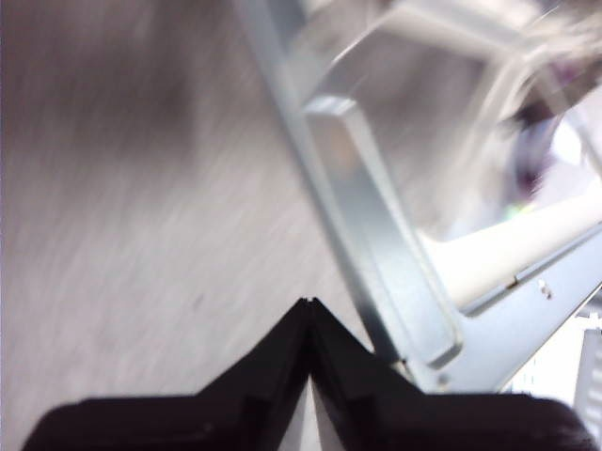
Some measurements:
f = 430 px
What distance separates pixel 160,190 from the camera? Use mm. 180 mm
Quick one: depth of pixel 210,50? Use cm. 18.5 cm
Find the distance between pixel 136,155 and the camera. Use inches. 6.7 in
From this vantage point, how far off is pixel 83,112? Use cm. 15.4 cm
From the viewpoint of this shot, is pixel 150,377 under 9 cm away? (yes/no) no
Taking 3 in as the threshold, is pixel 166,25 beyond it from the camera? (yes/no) yes
